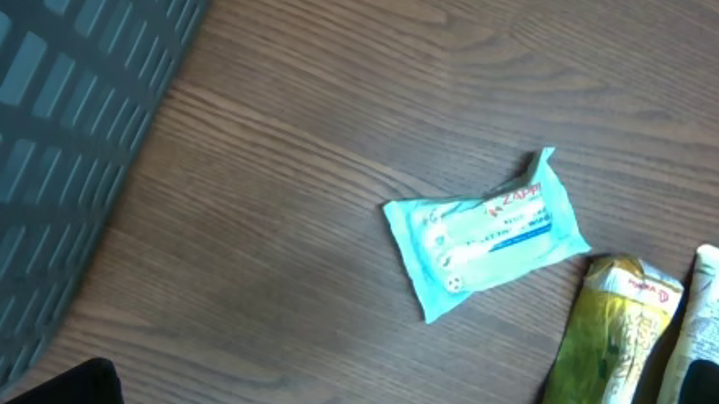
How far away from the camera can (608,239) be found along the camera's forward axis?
14.94 inches

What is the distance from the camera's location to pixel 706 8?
0.39m

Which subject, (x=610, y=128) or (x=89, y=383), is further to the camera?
(x=610, y=128)

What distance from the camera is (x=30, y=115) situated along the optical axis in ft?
0.70

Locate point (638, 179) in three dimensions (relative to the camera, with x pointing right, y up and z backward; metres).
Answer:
(0.208, 0.017, -0.383)

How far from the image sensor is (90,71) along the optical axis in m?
0.25

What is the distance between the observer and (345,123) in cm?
37.8

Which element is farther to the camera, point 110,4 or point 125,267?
point 125,267

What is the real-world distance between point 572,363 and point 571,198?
0.12 metres

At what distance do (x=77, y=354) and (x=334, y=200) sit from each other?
0.655 feet

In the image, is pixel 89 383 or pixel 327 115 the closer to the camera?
pixel 89 383

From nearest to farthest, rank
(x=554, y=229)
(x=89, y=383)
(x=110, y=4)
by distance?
(x=89, y=383) < (x=110, y=4) < (x=554, y=229)

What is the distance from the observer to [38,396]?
0.08m

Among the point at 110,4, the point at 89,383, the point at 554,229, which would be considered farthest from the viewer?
the point at 554,229

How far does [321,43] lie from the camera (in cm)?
38.0

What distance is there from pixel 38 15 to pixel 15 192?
0.08m

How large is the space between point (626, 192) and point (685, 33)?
5.21 inches

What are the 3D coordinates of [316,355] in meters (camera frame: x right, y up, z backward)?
(-0.029, -0.106, -0.369)

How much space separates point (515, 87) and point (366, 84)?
10.9 centimetres

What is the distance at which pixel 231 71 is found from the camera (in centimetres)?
37.7

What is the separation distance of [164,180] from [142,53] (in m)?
0.10

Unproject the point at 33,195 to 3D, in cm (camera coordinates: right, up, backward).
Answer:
(-14.5, 0.3, -24.5)

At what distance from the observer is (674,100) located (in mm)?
386
